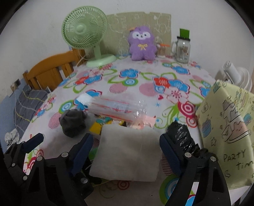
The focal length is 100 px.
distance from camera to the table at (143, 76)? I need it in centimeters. Approx. 31.8 centimeters
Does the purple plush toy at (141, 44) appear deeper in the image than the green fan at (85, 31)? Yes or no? Yes
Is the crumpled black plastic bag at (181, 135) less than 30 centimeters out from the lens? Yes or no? Yes
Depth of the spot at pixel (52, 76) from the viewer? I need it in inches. Approx. 26.0 inches
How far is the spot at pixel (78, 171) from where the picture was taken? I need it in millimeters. Approx. 66 millimeters
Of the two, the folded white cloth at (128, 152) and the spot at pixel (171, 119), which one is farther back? The spot at pixel (171, 119)
